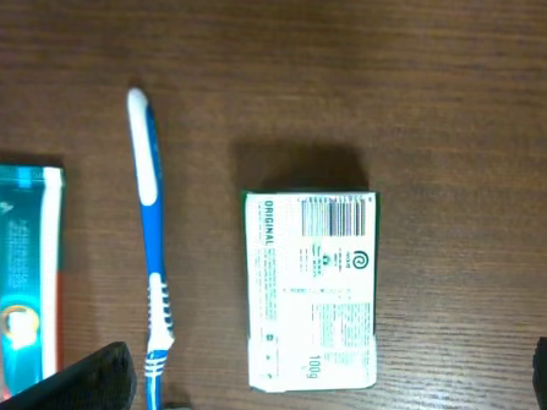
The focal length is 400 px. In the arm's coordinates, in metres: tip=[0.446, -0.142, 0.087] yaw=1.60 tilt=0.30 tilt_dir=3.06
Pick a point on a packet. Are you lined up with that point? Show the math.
Packet: pixel (310, 290)
Spot straight below the gripper: (317, 280)
Gap right in the picture: about -0.003 m
Gap up in the picture: about -0.005 m
Picture right, in the arm's axes = (cos(yaw), sin(yaw)) = (cos(1.60), sin(1.60)) = (-0.029, 1.000)
Picture up, in the arm's axes = (-sin(yaw), cos(yaw)) = (-1.000, -0.029)
Move = gap right * picture right + gap up * picture up = -0.003 * (-0.029, 1.000) + (-0.005) * (-1.000, -0.029) = (0.005, -0.003) m
Goal = tip + move = (0.446, -0.142) + (0.005, -0.003) = (0.451, -0.145) m
Length of the move = sqrt(0.005^2 + (-0.003)^2) = 0.006 m
Lined up (within 0.02 m)? 0.006 < 0.02, so yes
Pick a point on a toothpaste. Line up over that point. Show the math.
Toothpaste: pixel (29, 282)
Spot straight below the gripper: (317, 280)
Gap right in the picture: about -0.127 m
Gap up in the picture: about -0.005 m
Picture right, in the arm's axes = (cos(yaw), sin(yaw)) = (cos(1.60), sin(1.60)) = (-0.029, 1.000)
Picture up, in the arm's axes = (-sin(yaw), cos(yaw)) = (-1.000, -0.029)
Move = gap right * picture right + gap up * picture up = -0.127 * (-0.029, 1.000) + (-0.005) * (-1.000, -0.029) = (0.009, -0.127) m
Goal = tip + move = (0.446, -0.142) + (0.009, -0.127) = (0.455, -0.269) m
Length of the move = sqrt(0.009^2 + (-0.127)^2) = 0.127 m
Lined up before moving (within 0.02 m)? 0.127 >= 0.02, so no
